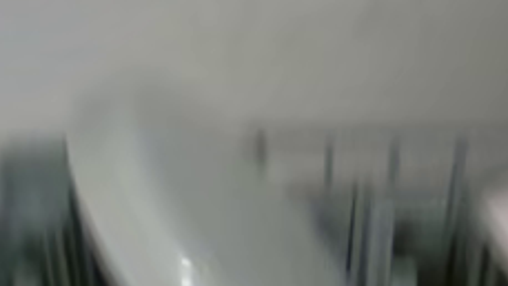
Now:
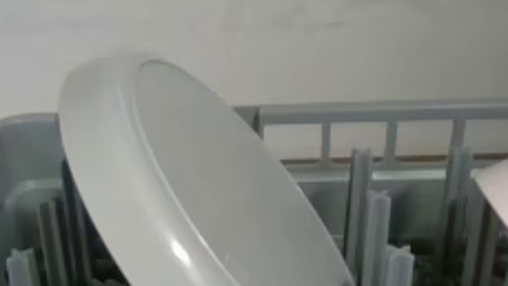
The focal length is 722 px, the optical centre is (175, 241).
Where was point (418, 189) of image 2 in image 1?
[419, 219]
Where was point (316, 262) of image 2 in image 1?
out of view
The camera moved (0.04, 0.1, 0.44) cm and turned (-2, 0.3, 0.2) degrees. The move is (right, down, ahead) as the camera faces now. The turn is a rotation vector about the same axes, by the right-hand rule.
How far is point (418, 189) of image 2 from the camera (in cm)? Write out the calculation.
Same point in image 1: (419, 219)
Lens distortion: small
Without the rotation = (419, 219) rotated by (2, -0.3, -0.2) degrees = (415, 193)
Disparity in y = 193 - 189 = 4 px, too small to triangulate
Depth ≈ 43.6 cm
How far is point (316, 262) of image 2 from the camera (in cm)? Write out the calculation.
Same point in image 1: out of view, so can't triangulate
Depth ≈ 31.9 cm
